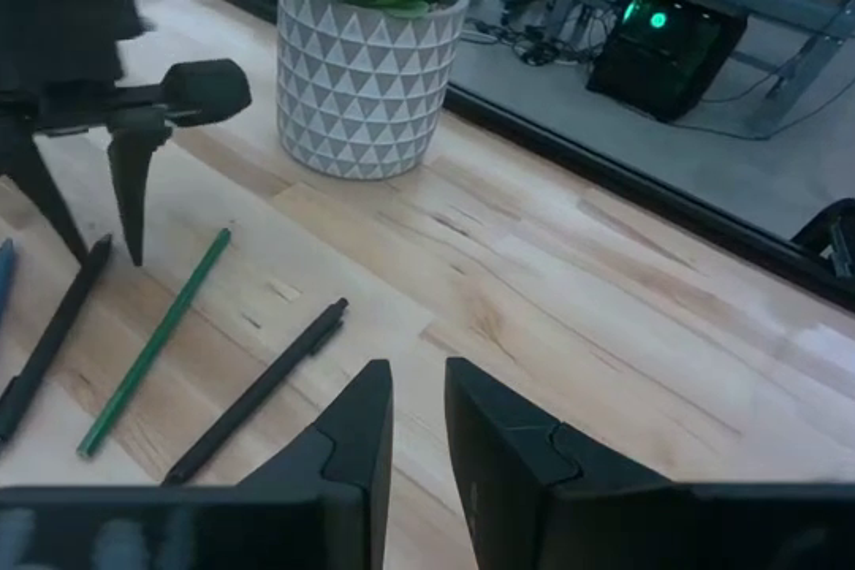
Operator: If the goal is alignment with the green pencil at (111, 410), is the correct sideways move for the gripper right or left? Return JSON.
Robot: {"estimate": "left"}
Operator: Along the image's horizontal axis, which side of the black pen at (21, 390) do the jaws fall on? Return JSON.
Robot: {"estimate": "right"}
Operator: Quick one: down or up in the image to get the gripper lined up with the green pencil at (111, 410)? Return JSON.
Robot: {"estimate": "down"}
